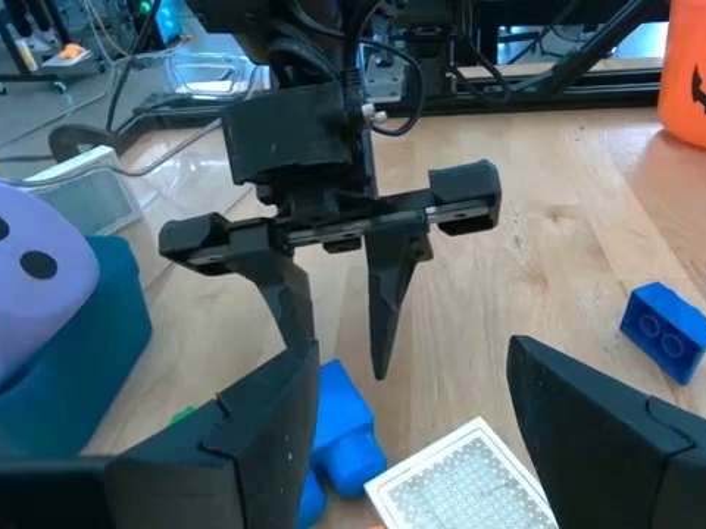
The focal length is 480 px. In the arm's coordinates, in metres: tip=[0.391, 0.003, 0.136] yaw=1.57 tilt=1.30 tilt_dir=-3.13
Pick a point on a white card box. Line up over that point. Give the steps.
White card box: at (459, 478)
Where the gripper would land: below the image
Error right in the image ≈ 0.022 m
Error up in the image ≈ 0.037 m
Image right, in the arm's axes = (cos(yaw), sin(yaw)) = (cos(1.57), sin(1.57)) = (0.001, 1.000)
Image up, in the arm's axes = (-sin(yaw), cos(yaw)) = (-1.000, 0.001)
Move = error right × image right + error up × image up = 0.022 × (0.001, 1.000) + 0.037 × (-1.000, 0.001) = (-0.037, 0.022) m
New position = tip + move = (0.391, 0.003) + (-0.037, 0.022) = (0.354, 0.025) m
Distance to move = √((-0.037)² + 0.022²) = 0.043 m
Lined up before the move (within 0.02 m)? 0.043 ≥ 0.02, so no
